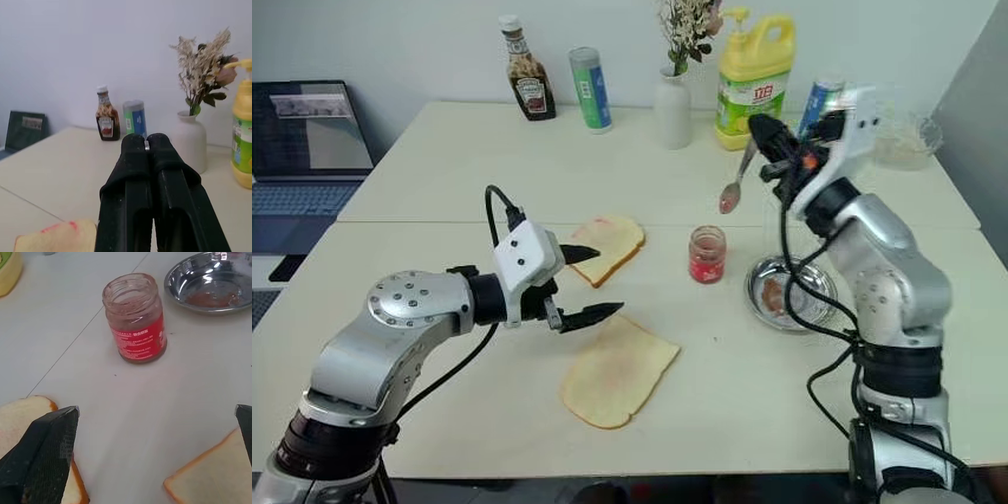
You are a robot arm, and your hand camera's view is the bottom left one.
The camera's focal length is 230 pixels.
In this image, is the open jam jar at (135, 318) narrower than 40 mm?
No.
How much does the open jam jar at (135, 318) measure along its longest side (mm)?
Best guess, 90 mm.
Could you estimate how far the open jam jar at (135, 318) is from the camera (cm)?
Looks like 20.9 cm.
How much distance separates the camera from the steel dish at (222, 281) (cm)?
Depth: 31.5 cm.
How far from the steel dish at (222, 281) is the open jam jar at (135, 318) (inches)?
About 7.2 in, straight-line.
